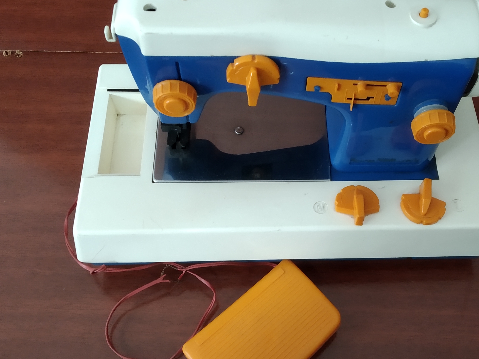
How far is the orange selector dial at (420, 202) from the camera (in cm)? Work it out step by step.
Edge pixels: (400, 206), (431, 183)
Physical size ~ 2.6 cm
Size in the image = sqrt((431 - 400)**2 + (206 - 183)**2) = 39 px
Focal length ~ 530 px
Depth = focal length * physical size / size in the image = 530 * 2.6 / 39 = 35.3 cm
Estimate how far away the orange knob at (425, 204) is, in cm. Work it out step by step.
Edge pixels: (400, 205), (431, 182)
Physical size ~ 2.6 cm
Size in the image = sqrt((431 - 400)**2 + (205 - 182)**2) = 39 px
Depth = focal length * physical size / size in the image = 530 * 2.6 / 39 = 35.3 cm
